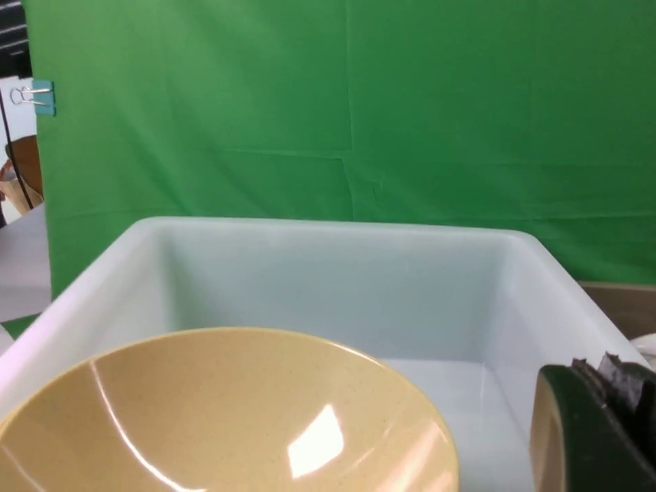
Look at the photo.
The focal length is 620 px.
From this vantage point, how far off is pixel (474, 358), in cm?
Somewhere near 67.5 centimetres.
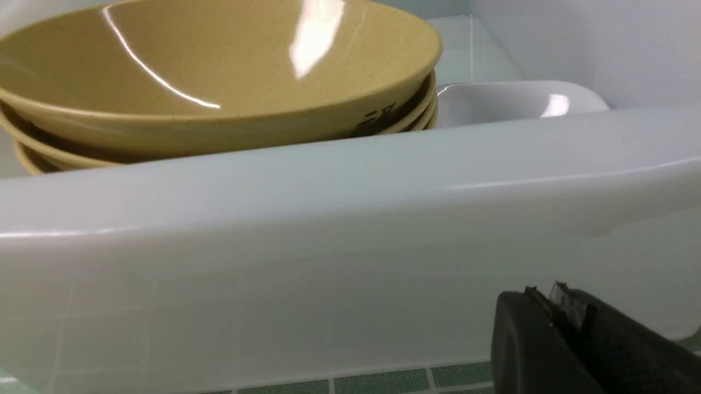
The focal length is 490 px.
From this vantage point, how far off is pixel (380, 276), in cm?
Somewhere near 15.4 centimetres.
